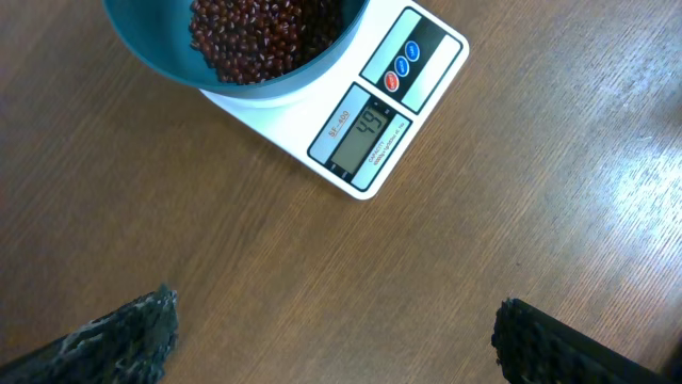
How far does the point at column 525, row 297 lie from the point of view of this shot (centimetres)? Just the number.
26.8
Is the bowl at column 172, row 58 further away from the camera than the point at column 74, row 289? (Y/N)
N.
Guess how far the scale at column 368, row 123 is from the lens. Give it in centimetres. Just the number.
26.9
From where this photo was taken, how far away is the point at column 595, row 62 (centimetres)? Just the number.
27.7
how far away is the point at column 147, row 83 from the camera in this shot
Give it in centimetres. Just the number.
30.7
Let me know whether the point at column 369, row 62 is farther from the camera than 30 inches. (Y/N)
N.
